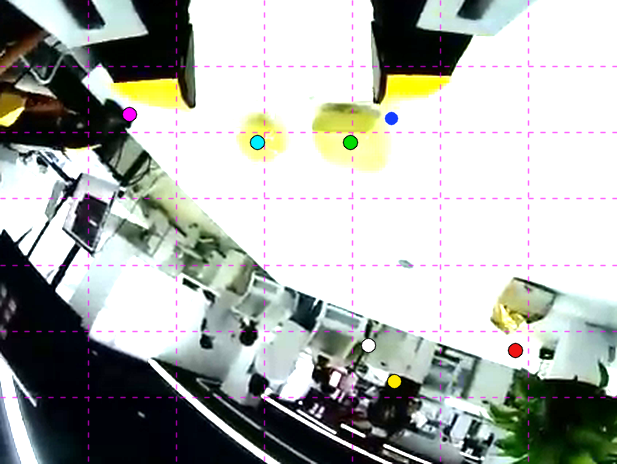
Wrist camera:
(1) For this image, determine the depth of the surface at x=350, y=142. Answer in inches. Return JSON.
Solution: {"estimate_in": 14.3}
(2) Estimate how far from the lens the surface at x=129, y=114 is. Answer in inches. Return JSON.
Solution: {"estimate_in": 25.2}
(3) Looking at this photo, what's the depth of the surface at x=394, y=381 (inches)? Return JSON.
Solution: {"estimate_in": 104.2}
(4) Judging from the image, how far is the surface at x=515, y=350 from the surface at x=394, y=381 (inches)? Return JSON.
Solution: {"estimate_in": 85.8}
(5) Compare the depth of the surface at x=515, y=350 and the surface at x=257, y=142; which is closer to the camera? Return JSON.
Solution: {"estimate": "surface at x=257, y=142"}
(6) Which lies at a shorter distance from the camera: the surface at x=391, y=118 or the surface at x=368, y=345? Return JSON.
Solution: {"estimate": "surface at x=391, y=118"}
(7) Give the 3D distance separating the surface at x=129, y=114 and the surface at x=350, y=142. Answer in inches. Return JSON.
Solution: {"estimate_in": 23.6}
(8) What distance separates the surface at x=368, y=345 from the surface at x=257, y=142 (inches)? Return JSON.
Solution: {"estimate_in": 123.9}
